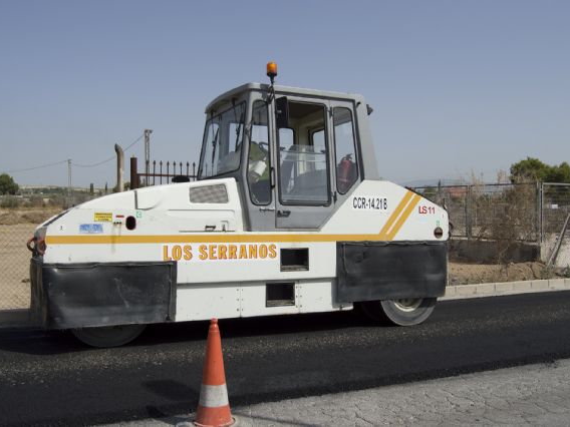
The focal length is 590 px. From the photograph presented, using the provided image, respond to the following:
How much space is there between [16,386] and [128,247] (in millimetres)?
1623

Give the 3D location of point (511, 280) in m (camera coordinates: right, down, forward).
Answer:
(4.79, 1.41, 12.50)

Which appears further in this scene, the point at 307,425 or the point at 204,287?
the point at 204,287

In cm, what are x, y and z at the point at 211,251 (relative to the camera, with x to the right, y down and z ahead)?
(-77, 39, 617)

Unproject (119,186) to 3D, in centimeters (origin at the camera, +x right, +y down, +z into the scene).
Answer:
(-192, -31, 683)

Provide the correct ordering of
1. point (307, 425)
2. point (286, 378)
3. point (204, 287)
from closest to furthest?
point (307, 425), point (286, 378), point (204, 287)

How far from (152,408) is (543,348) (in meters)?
4.30

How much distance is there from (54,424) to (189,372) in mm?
1445

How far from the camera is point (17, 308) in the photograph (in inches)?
322

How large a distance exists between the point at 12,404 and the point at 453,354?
4.16 meters

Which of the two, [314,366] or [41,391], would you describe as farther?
[314,366]

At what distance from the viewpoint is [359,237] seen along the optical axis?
274 inches

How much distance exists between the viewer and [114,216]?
5.83m

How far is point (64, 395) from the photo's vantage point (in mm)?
4678

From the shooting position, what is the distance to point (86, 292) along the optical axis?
5.70 meters

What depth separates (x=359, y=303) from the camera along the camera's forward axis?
308 inches

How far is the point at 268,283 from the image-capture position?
646 cm

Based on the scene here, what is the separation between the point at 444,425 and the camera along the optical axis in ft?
13.9

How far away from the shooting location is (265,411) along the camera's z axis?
4.44 m

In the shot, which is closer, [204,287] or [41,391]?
[41,391]

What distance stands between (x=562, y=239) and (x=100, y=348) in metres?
12.0

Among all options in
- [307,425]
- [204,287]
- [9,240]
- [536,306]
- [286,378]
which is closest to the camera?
[307,425]

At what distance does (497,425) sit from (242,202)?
342cm
